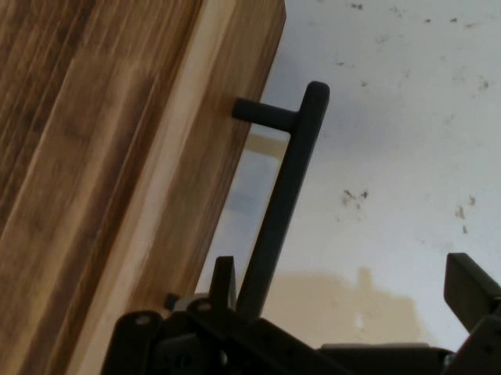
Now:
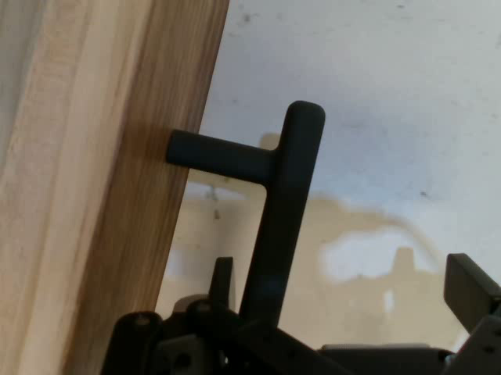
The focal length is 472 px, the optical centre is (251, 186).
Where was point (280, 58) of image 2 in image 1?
out of view
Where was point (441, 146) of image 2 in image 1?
out of view
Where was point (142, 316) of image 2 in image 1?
on the gripper
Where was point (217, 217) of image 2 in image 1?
[465, 229]
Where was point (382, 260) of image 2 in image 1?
out of view
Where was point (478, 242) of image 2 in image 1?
out of view
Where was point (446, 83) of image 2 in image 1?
out of view
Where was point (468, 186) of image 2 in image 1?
out of view
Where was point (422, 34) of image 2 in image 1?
out of view
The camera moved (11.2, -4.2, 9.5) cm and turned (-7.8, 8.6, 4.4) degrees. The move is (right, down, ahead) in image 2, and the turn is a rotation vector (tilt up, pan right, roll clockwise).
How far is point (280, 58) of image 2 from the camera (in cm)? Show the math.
In image 1: out of view, so can't triangulate
Depth ≈ 24.9 cm
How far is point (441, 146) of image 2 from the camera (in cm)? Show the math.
In image 1: out of view, so can't triangulate
Depth ≈ 24.4 cm
